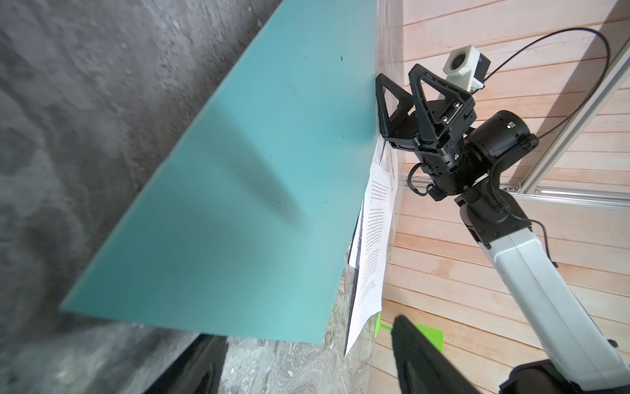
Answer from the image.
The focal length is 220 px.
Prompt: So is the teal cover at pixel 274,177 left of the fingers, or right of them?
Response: left

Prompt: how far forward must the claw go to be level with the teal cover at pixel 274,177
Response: approximately 0.049 m

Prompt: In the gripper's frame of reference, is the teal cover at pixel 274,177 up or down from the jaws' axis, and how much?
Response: 0.046 m up

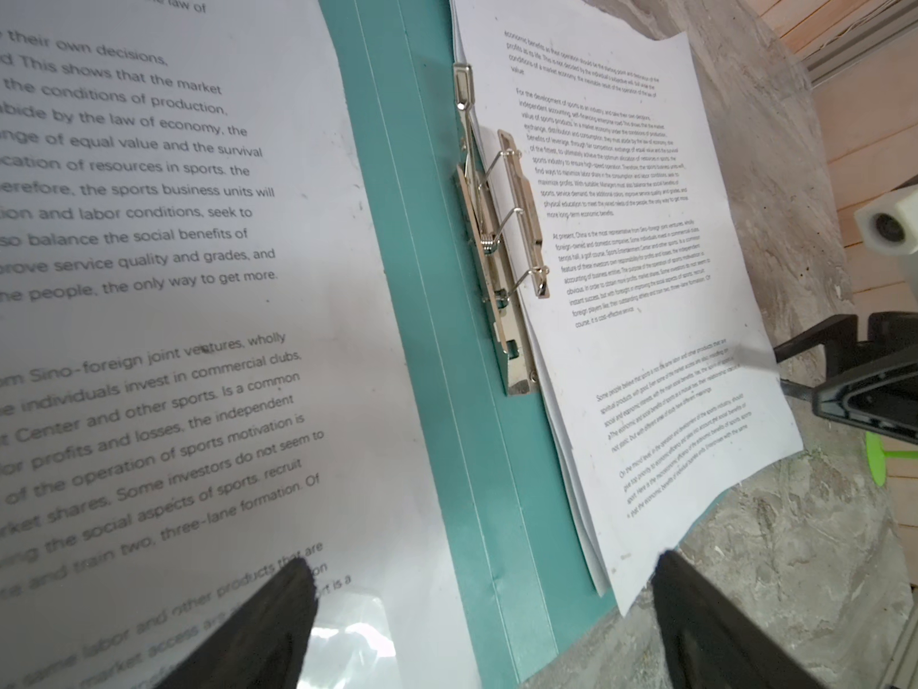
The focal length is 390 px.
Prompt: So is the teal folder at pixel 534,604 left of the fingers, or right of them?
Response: right

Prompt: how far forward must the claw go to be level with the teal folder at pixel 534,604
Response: approximately 0.041 m

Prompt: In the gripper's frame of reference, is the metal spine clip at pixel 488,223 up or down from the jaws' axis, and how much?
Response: 0.058 m up

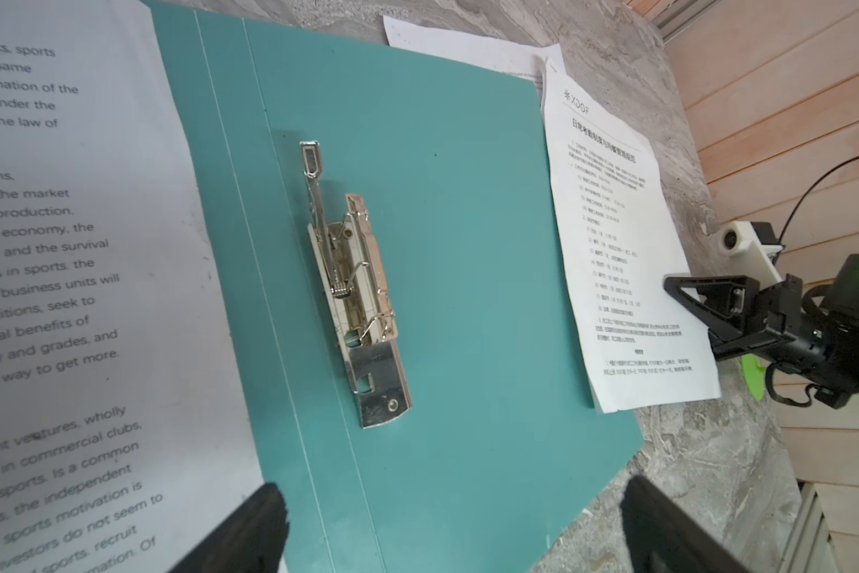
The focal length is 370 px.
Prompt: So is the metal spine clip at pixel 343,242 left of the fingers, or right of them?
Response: left

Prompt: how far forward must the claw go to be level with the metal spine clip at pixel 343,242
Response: approximately 0.115 m

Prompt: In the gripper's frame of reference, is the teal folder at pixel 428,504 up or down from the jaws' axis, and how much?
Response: 0.093 m down

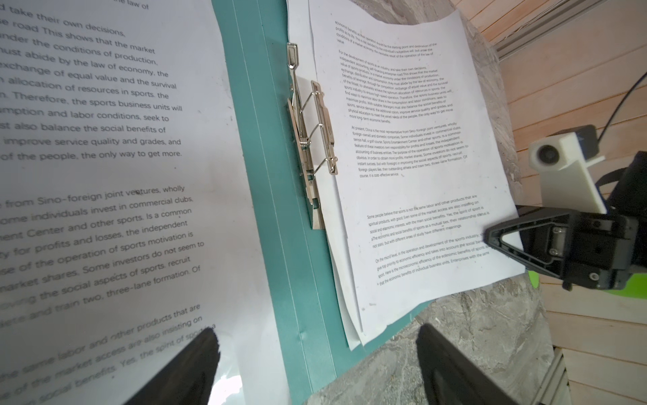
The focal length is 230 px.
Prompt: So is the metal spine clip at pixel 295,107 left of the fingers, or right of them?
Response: left

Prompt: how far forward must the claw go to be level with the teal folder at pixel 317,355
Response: approximately 0.042 m

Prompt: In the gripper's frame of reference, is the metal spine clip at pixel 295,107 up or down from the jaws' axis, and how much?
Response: 0.073 m up

